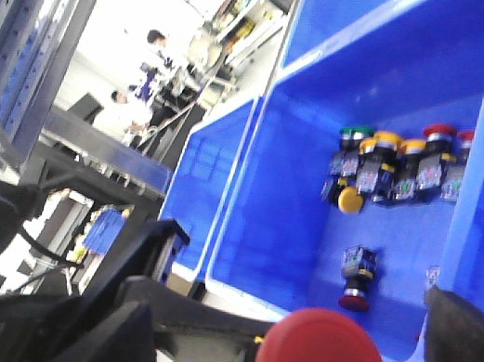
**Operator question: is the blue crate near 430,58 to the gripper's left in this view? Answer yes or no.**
No

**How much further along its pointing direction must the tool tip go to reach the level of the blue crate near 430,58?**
Still 417 millimetres.

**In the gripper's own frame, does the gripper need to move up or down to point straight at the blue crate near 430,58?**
It's up in the gripper's frame.

